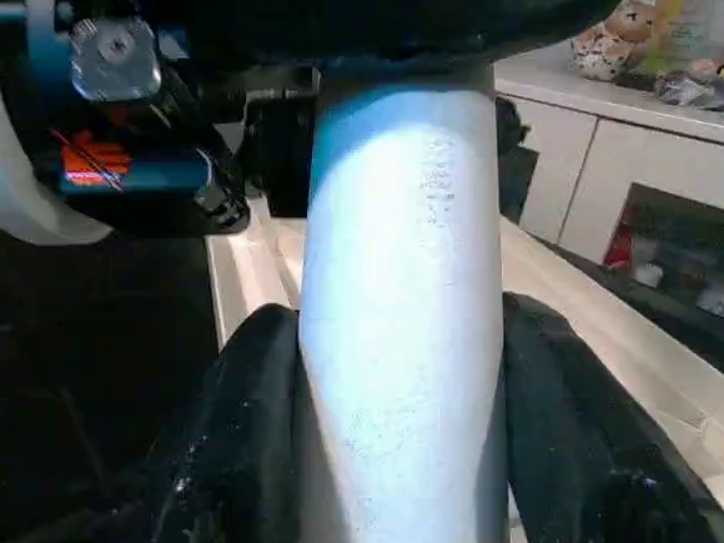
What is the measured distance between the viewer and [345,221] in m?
0.10

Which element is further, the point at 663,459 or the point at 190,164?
the point at 190,164

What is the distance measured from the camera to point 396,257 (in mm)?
92

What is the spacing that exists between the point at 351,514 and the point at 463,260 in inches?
1.95

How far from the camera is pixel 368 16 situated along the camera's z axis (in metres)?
0.09

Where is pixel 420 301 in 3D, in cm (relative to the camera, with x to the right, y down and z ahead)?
(1.1, 0.6, 9.0)

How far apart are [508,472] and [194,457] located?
0.06m

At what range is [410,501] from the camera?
8.2 centimetres

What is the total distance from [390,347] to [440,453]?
0.066 feet

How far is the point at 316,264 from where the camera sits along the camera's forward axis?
0.326ft

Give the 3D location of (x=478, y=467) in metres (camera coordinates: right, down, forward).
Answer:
(0.021, 0.035, 0.087)

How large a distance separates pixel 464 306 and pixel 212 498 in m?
0.05

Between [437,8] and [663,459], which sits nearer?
[663,459]

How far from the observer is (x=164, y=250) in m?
0.43

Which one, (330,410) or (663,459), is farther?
(330,410)

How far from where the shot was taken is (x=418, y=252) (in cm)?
9.2

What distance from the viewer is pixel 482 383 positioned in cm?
9.0

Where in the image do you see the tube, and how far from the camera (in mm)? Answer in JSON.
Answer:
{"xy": [401, 353], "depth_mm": 88}
